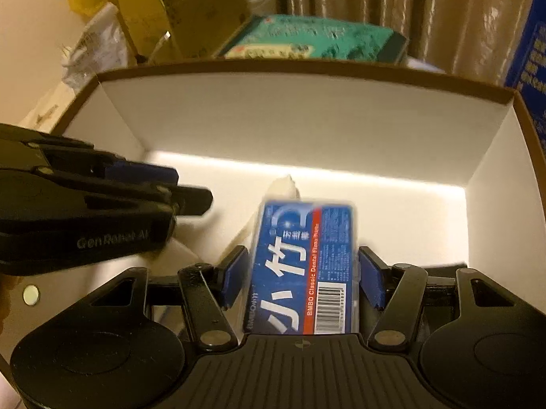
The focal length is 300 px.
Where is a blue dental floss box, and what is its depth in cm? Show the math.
Pixel: (307, 264)
Edges: (251, 264), (353, 273)
Apparent span = sqrt((353 - 251)**2 + (273 - 264)**2) = 102 px
True span ~ 4.2 cm
Distance = focal length * true span / apparent span = 300 * 4.2 / 102 = 12.4 cm
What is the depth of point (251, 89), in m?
0.196
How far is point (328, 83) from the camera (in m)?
0.180
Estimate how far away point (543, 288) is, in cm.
9.9
